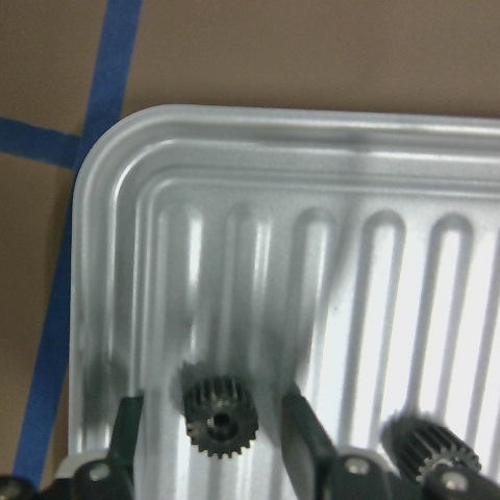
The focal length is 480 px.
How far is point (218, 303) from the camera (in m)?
0.15
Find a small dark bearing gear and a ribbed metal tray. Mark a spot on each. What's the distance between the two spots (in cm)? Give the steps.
Small dark bearing gear: pixel (220, 411), depth ~ 14.0 cm
Ribbed metal tray: pixel (269, 247), depth ~ 14.4 cm
Gap across the image ~ 5.0 cm
Depth gap = 14.4 - 14.0 = 0.4 cm
Distance = sqrt(gap across the image**2 + depth gap**2) = sqrt(5.0**2 + 0.4**2) = 5.0 cm
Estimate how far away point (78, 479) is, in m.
0.11
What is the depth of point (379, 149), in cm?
13.9
